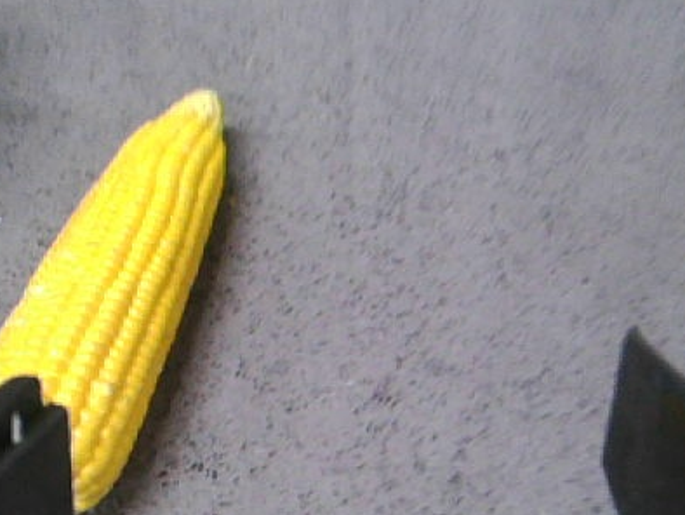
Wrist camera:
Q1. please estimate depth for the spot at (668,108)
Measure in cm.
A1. 39.6 centimeters

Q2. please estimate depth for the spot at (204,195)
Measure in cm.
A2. 31.2 centimeters

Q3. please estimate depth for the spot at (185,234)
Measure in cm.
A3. 29.5 centimeters

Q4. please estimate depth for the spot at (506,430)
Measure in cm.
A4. 28.5 centimeters

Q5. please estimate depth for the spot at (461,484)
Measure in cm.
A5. 27.3 centimeters

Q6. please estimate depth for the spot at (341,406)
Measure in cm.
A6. 29.1 centimeters

